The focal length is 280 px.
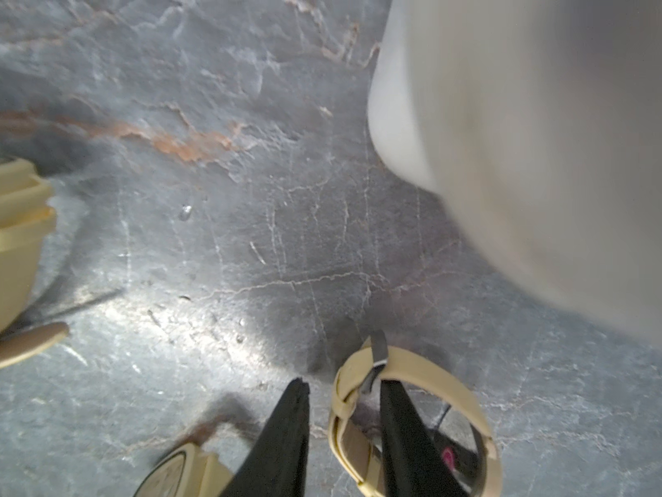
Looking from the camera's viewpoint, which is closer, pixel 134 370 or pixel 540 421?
pixel 134 370

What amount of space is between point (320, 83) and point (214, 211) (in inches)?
1.97

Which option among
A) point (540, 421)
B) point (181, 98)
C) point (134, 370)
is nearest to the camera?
point (181, 98)

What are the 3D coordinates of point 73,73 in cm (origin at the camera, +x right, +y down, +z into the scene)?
(-7.1, -4.5, 7.8)

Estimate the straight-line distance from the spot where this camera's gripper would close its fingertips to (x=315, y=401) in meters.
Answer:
0.022

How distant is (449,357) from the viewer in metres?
0.114

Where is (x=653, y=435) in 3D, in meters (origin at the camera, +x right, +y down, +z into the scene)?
(0.164, 0.088, 0.137)

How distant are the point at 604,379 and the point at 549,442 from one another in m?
0.038

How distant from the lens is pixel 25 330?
0.314ft

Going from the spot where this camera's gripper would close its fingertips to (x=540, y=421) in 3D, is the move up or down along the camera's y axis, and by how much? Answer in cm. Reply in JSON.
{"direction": "down", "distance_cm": 2.7}

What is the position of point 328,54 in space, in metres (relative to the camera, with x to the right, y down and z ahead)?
(-0.001, -0.054, 0.081)

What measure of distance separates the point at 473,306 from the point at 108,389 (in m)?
0.138

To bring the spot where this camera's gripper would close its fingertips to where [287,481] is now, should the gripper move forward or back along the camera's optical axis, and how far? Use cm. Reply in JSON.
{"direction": "back", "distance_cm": 2.9}

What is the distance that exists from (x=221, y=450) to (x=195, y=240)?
0.081 meters

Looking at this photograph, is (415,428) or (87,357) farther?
(87,357)

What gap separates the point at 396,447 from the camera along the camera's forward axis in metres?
0.072

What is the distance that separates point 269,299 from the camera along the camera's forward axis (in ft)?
0.329

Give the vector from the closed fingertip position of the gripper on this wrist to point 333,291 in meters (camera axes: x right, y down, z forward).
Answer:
(-0.003, -0.034, 0.005)

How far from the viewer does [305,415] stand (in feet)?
0.303

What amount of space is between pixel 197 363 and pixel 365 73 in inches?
4.27

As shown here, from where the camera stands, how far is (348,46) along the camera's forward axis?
81mm

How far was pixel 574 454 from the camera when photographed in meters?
0.135

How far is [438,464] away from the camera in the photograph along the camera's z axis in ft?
0.202

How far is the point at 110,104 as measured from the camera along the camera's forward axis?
0.265 ft

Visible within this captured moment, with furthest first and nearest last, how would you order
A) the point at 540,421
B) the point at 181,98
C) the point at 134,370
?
the point at 540,421 → the point at 134,370 → the point at 181,98

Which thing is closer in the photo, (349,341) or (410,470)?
(410,470)
